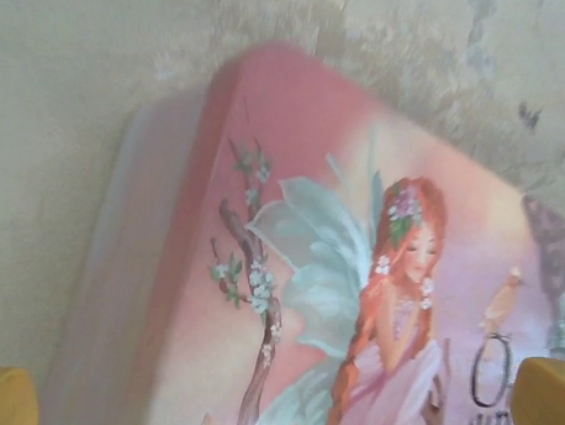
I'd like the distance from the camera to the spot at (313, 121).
124 mm.

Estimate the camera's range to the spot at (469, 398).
173 mm.

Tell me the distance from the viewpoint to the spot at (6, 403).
84 mm.

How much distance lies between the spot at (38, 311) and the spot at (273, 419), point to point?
95 mm.

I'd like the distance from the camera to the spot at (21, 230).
160 mm.

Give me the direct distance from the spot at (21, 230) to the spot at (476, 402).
171 mm.

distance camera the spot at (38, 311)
164 mm.

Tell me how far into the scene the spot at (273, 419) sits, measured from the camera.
119 mm.

